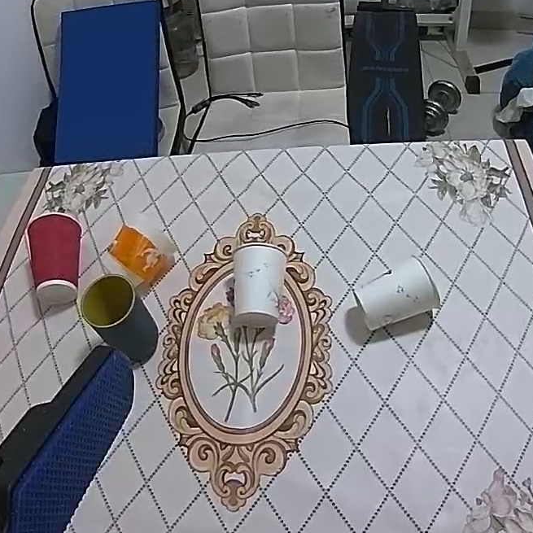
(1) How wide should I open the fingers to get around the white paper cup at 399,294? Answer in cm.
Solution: 5.8 cm
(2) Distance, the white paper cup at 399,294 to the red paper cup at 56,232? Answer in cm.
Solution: 47.0 cm
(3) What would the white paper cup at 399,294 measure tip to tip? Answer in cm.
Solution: 8.9 cm
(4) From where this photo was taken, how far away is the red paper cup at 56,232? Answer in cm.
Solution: 62.0 cm
